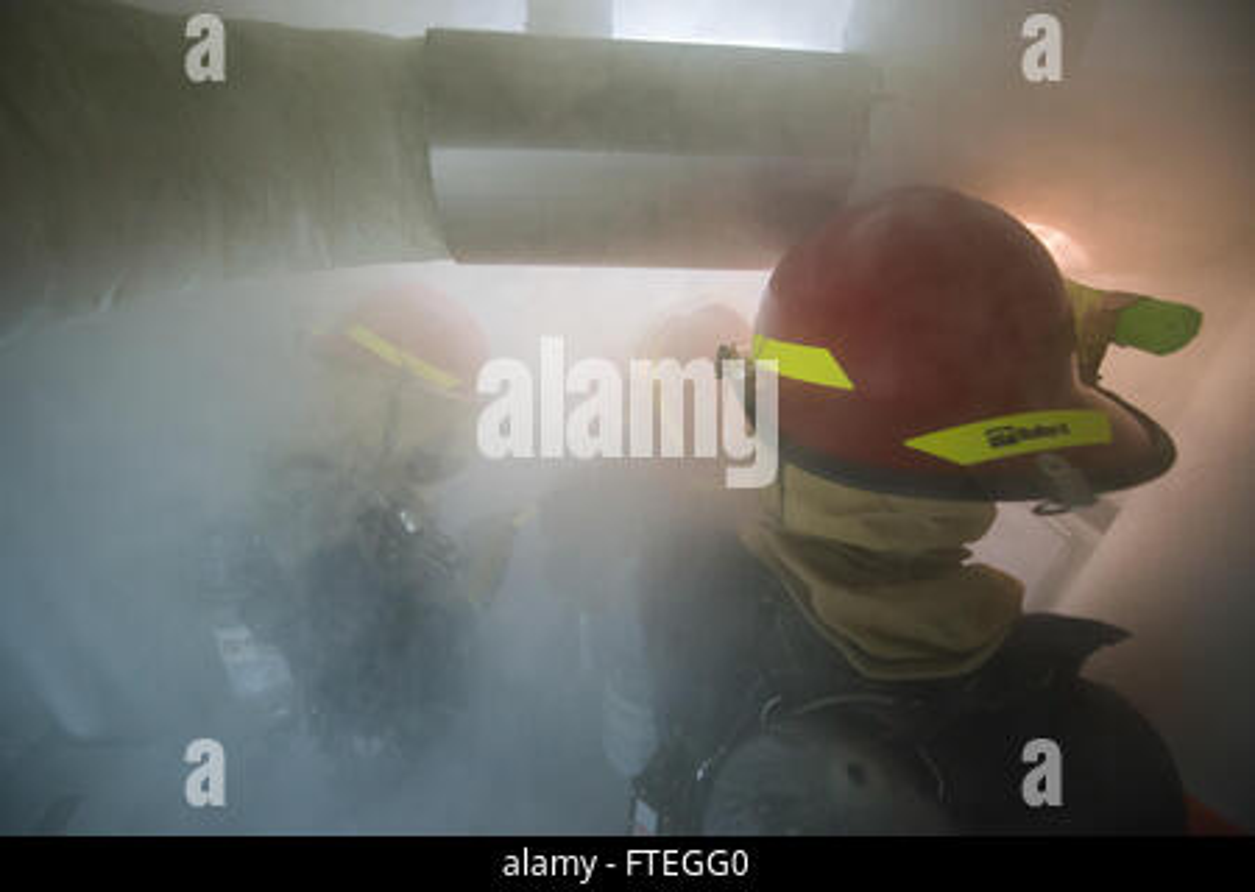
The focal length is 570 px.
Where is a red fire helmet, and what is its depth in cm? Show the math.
Location: (944, 360)
Endpoints: (776, 271), (1150, 478)
Apparent size = √((1150 - 776)² + (478 - 271)²) = 427 px
True size ≈ 30.8 cm
Distance from the camera = focal length · true size / apparent size = 570 · 30.8 / 427 = 41.1 cm
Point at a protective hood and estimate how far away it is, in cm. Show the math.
Location: (885, 575)
Endpoints: (762, 508), (1002, 636)
Apparent size = √((1002 - 762)² + (636 - 508)²) = 272 px
True size ≈ 20.8 cm
Distance from the camera = focal length · true size / apparent size = 570 · 20.8 / 272 = 43.6 cm
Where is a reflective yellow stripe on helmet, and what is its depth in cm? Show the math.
Location: (1013, 436)
Endpoints: (907, 444), (1108, 425)
Apparent size = √((1108 - 907)² + (444 - 425)²) = 202 px
True size ≈ 14.2 cm
Distance from the camera = focal length · true size / apparent size = 570 · 14.2 / 202 = 40.1 cm
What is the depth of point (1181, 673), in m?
0.593
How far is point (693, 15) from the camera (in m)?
0.573
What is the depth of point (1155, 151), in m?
0.444
